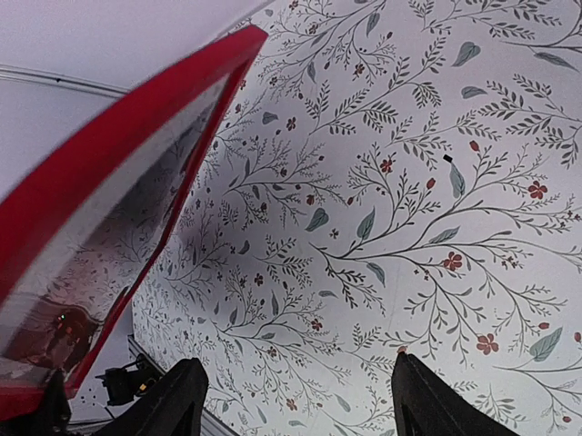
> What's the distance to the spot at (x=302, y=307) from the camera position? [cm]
33.9 cm from the camera.
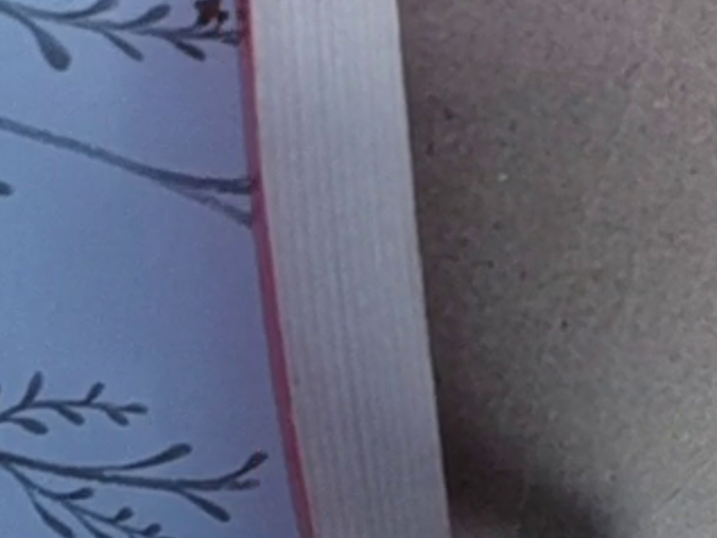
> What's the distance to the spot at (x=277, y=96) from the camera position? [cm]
8.5 cm from the camera.
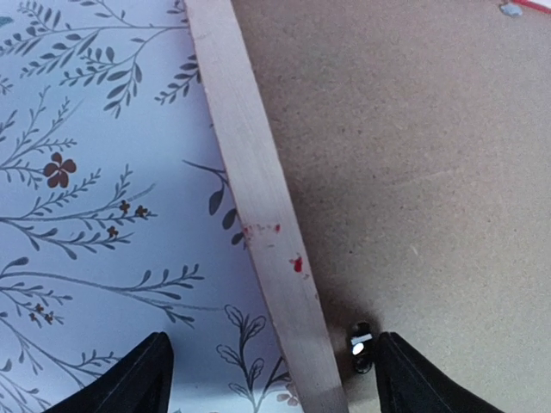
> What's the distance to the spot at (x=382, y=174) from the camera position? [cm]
10.9 cm from the camera.
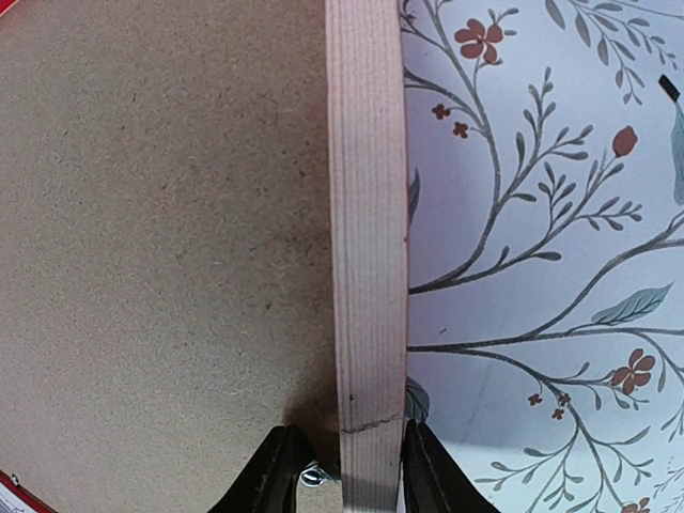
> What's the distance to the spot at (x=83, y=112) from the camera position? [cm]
9.7 cm from the camera.
